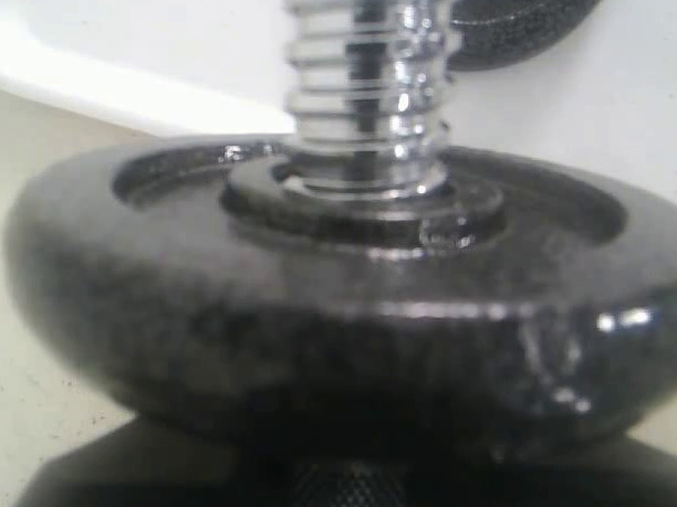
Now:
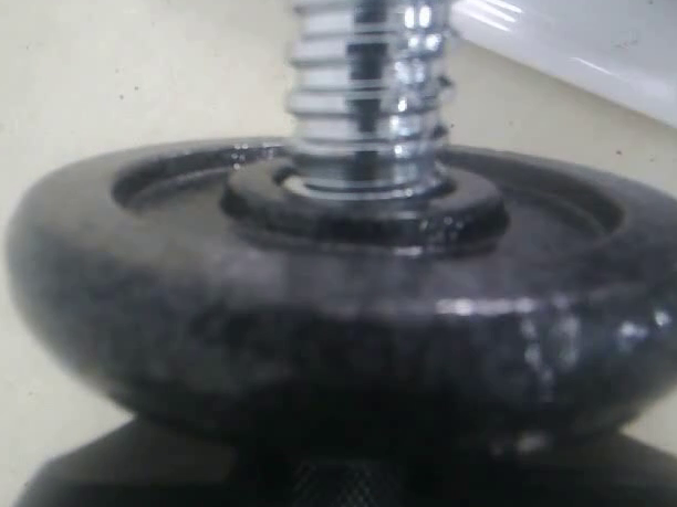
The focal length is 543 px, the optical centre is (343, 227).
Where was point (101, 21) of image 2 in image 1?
out of view
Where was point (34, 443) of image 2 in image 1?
out of view
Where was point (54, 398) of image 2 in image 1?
out of view
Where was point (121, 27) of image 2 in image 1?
out of view
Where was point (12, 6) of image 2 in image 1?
out of view
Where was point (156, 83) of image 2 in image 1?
out of view
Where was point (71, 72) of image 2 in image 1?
out of view
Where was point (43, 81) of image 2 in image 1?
out of view
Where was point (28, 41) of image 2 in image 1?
out of view
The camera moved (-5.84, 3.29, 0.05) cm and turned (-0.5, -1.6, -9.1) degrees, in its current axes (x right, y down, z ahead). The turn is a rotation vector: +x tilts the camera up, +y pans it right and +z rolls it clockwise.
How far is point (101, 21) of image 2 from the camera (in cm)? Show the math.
Match in image 1: out of view, so can't triangulate
Depth by eye ≈ 20.4 cm
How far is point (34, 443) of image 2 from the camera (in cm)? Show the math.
Match in image 1: out of view, so can't triangulate
Depth by eye ≈ 19.1 cm
